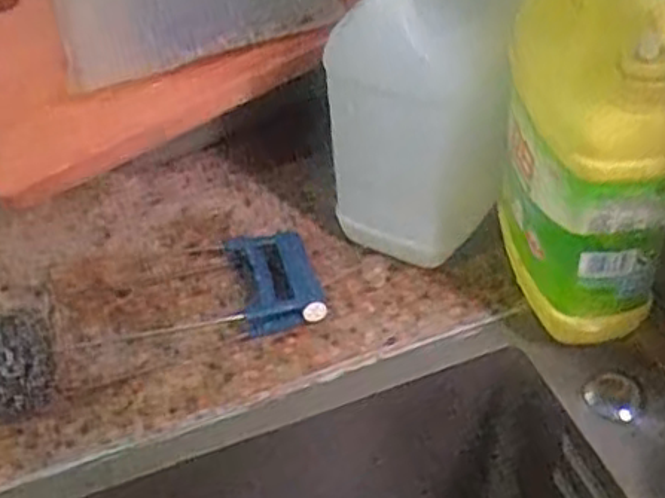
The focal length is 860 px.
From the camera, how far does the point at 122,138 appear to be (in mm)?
590

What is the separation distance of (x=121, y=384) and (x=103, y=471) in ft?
0.204

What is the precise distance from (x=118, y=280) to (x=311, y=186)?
169 millimetres

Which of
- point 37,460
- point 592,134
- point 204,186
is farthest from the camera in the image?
point 204,186

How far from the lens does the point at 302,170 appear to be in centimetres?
69.2

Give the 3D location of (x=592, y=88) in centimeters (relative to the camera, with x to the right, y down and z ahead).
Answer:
(12.9, -8.0, 42.3)

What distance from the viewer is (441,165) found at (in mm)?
547

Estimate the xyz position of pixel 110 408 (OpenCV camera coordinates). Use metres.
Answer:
(-0.139, 0.100, 0.541)

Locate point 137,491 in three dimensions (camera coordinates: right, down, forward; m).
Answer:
(-0.115, 0.143, 0.510)

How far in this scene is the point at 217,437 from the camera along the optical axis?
519 millimetres

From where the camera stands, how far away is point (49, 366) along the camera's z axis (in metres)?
0.522

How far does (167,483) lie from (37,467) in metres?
0.077

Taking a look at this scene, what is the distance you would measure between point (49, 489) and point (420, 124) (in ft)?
1.009

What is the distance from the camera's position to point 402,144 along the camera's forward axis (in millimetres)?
543

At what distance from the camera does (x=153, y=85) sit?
597 millimetres

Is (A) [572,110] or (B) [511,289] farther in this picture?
(B) [511,289]

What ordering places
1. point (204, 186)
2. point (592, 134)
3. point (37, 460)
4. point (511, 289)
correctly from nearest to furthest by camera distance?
point (592, 134) < point (37, 460) < point (511, 289) < point (204, 186)

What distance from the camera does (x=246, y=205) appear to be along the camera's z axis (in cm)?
66.6

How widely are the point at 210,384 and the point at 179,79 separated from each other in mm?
212

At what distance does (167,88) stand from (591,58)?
297 millimetres

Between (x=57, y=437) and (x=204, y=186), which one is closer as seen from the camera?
(x=57, y=437)

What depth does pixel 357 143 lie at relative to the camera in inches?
21.98

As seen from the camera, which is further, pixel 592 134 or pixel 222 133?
pixel 222 133
